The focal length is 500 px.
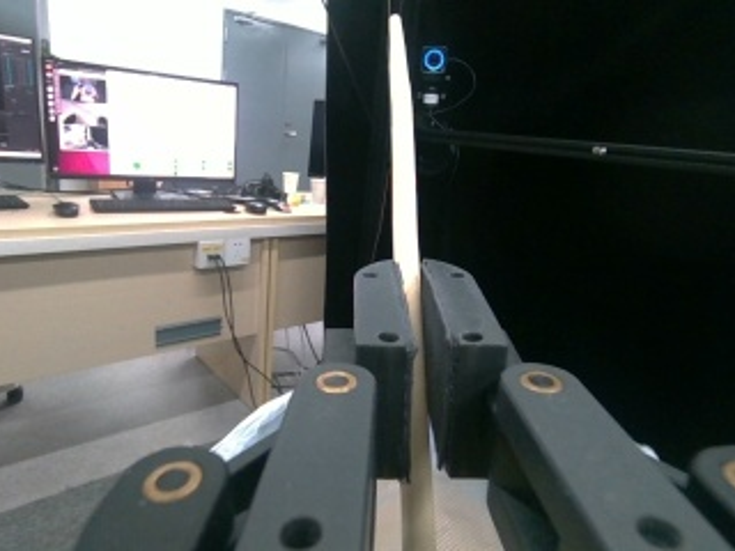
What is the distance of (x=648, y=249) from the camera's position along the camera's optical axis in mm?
1055

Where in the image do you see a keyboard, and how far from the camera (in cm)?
(148, 203), 158.0 cm

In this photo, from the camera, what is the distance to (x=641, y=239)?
106.4 cm

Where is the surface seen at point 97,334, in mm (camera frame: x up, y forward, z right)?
(-164, 1374, -755)

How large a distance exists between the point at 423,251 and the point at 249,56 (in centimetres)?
348.3

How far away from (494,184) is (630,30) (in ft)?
1.48

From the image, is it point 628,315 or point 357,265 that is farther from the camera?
point 357,265

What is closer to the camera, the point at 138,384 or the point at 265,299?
the point at 265,299

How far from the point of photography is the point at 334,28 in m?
1.23

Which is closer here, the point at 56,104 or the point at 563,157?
the point at 563,157

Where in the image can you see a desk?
(42, 228)

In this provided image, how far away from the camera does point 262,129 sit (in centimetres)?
453.5

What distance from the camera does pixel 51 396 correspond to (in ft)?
5.85

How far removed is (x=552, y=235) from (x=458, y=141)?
0.37 m

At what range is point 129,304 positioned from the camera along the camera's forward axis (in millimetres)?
1409

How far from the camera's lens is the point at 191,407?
5.966 ft

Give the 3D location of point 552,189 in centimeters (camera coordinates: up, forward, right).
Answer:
(20.9, 121.3, 44.7)

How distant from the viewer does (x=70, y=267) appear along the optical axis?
127.9 centimetres

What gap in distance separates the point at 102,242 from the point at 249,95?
11.235 feet
